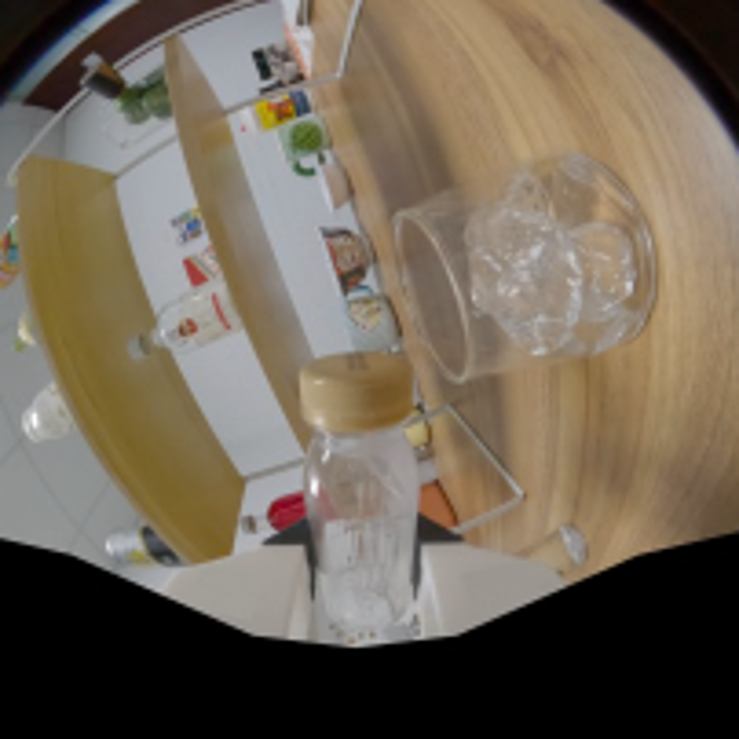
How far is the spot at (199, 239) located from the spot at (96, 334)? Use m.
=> 1.880 m.
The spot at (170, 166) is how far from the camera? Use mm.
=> 1464 mm.
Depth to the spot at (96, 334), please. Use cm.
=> 20.7 cm.
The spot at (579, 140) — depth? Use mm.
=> 75 mm.
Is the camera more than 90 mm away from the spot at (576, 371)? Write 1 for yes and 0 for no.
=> 1
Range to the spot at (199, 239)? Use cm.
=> 169.8 cm.
